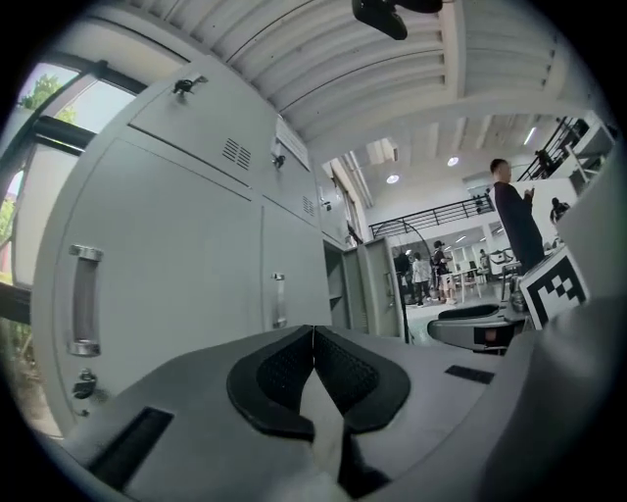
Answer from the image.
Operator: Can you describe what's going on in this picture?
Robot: A fisheye view from a gripper shows pale metal cabinets on the left, and a bright, high-ceilinged room with several people in the background on the right.
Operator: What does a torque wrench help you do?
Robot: Tighten bolts to a set torque.
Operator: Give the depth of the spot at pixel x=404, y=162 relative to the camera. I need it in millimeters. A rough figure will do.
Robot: 4430 millimeters.
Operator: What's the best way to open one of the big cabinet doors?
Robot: Unlock it if needed, then pull the handle gently.
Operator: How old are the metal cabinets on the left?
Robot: Can't tell from the photo.
